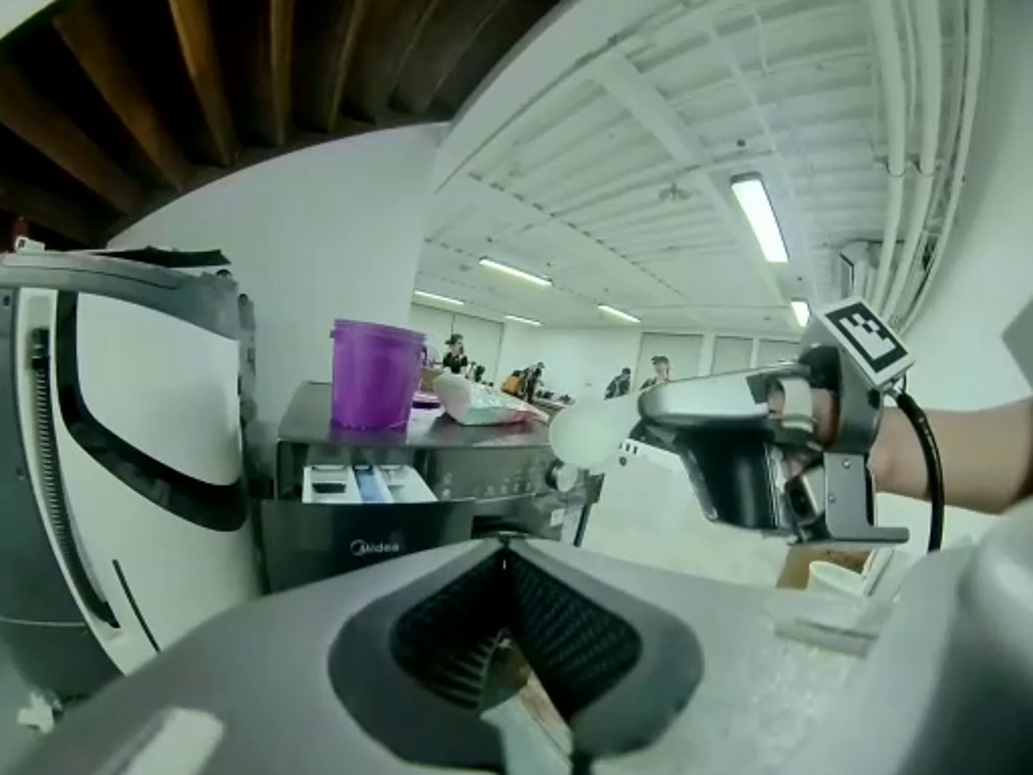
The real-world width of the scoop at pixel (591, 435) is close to 0.052 m.
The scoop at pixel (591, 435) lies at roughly 0.187 m from the camera.
